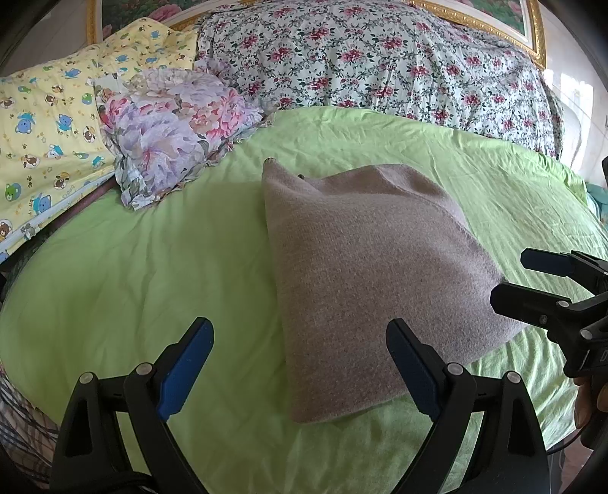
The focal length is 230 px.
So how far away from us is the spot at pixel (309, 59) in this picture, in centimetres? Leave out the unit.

43.7

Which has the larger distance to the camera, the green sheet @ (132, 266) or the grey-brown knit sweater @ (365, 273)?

green sheet

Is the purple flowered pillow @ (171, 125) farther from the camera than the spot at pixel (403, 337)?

Yes

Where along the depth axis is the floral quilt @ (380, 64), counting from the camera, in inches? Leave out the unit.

16.5

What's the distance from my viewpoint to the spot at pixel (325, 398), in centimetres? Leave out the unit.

13.0

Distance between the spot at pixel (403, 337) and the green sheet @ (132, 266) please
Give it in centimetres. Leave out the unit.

30.0

